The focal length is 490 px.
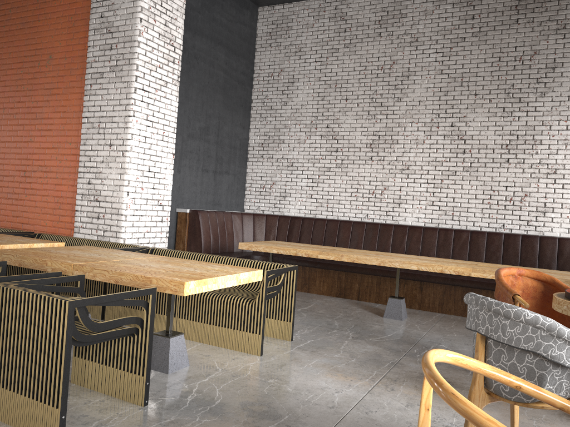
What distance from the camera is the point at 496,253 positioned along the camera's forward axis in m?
6.78

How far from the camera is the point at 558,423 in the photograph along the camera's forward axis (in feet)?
10.5

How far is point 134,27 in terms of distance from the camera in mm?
5838

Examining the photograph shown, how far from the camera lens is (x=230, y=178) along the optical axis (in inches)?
344

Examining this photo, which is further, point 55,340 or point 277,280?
point 277,280

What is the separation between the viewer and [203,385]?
341 centimetres

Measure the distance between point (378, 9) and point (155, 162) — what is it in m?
4.65

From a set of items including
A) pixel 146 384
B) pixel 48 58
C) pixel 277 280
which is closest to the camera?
pixel 146 384

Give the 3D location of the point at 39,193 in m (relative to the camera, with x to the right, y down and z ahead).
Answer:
(-3.25, -0.13, 6.52)

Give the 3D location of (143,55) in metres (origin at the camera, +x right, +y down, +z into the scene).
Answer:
(-1.69, -1.78, 5.92)

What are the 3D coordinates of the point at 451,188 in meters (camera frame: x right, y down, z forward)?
(2.55, -0.23, 7.58)

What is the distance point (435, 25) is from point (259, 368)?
6237 millimetres

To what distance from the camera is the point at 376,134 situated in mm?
8142

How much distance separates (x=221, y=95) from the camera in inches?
329

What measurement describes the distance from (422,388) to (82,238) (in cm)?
544

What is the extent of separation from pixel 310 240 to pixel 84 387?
5133 mm

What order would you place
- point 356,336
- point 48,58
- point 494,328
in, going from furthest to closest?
point 48,58
point 356,336
point 494,328

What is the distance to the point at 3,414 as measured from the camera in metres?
2.67

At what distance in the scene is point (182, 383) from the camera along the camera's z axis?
3.41m

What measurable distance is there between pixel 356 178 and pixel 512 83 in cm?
273

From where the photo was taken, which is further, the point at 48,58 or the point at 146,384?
the point at 48,58

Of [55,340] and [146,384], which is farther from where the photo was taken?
[146,384]

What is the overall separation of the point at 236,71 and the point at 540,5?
15.9 feet
